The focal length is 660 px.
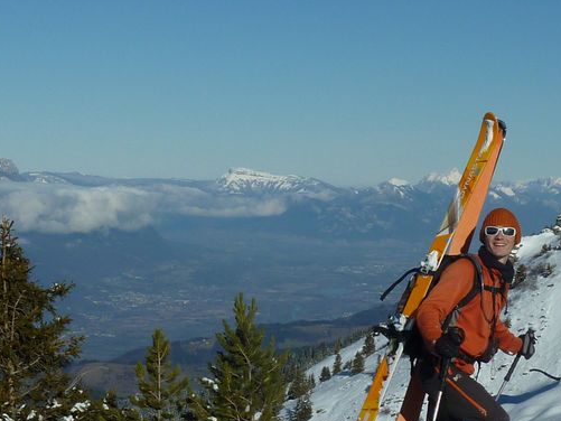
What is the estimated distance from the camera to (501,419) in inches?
298

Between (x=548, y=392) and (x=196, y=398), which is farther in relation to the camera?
(x=196, y=398)

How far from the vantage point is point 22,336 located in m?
23.0

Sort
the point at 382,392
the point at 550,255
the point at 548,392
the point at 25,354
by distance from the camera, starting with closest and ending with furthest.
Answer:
the point at 382,392
the point at 548,392
the point at 25,354
the point at 550,255

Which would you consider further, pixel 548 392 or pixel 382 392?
pixel 548 392

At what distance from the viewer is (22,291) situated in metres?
23.3

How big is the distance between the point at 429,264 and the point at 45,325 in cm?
1787

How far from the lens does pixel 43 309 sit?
2373 centimetres

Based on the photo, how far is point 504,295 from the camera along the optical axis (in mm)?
7667

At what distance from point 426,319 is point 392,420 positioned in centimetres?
2415

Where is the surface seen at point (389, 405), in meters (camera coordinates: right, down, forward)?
(5.51, 9.88, 32.48)

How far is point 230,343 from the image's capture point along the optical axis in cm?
3178

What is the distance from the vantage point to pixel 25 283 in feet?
76.3

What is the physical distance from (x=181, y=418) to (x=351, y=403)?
11.0m

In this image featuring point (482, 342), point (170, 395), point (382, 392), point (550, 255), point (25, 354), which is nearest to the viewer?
point (482, 342)

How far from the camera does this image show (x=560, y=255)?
35596 millimetres

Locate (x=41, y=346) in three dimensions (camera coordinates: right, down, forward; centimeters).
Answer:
(-796, 461, 2306)

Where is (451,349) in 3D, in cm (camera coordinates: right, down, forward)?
(187, 152, 694)

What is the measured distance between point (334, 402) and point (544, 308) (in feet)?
51.4

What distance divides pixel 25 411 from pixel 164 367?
287 inches

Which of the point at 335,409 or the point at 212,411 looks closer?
the point at 212,411

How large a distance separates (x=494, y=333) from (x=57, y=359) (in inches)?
754

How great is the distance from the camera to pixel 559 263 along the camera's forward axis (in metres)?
34.3
